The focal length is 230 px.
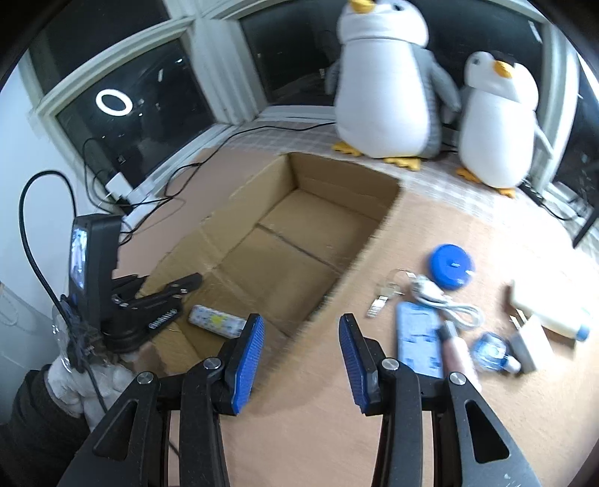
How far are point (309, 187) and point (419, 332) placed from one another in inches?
8.89

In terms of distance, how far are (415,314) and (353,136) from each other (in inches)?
10.91

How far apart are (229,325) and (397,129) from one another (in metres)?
0.321

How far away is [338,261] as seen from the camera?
0.773ft

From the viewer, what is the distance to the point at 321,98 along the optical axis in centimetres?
44.6

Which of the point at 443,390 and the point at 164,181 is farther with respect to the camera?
the point at 164,181

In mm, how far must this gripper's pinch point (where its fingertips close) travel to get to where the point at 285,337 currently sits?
85

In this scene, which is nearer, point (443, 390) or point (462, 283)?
point (443, 390)

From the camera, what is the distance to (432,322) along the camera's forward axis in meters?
0.180

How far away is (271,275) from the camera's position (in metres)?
0.249

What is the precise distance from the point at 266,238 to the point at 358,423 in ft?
0.738

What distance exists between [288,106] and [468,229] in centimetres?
50.8

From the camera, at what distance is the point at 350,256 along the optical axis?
0.235 meters

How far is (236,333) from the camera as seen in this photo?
0.203m

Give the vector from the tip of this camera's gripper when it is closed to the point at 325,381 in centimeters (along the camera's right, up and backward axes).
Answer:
(2.1, -6.8, -5.1)

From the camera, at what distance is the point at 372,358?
0.259ft

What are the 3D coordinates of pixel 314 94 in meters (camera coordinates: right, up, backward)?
(0.032, 0.393, -0.445)

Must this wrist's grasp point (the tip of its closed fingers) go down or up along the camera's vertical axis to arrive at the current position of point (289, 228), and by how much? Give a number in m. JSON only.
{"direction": "up", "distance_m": 0.075}

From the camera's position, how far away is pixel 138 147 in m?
0.405

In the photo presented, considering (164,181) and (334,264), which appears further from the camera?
(164,181)

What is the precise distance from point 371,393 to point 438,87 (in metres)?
0.357

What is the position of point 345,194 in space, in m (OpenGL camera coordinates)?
(0.054, 0.078, -0.267)

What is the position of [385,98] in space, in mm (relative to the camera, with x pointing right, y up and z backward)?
(113, 217, -240)

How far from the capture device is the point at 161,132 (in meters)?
0.438

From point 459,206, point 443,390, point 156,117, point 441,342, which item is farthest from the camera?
point 156,117

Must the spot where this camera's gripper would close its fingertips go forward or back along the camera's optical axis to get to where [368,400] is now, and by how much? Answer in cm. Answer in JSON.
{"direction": "back", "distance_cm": 6.6}

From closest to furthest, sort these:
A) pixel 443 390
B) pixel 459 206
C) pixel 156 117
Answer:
1. pixel 443 390
2. pixel 459 206
3. pixel 156 117
